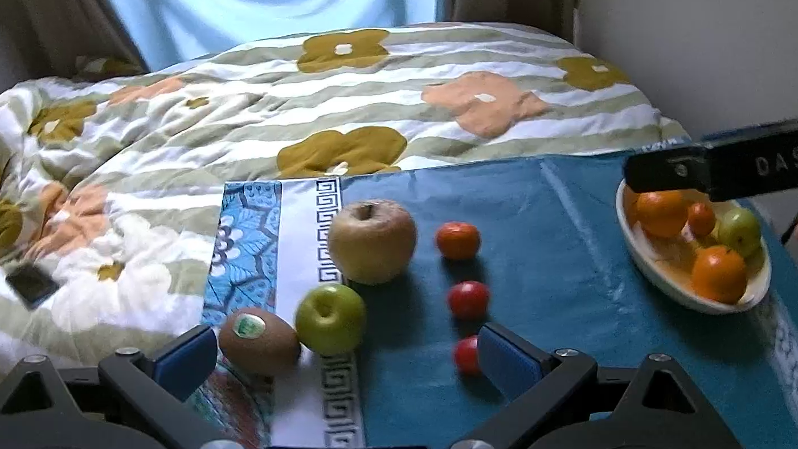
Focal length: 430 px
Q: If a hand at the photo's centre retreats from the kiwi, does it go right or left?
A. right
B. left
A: A.
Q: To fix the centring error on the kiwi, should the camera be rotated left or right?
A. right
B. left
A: B.
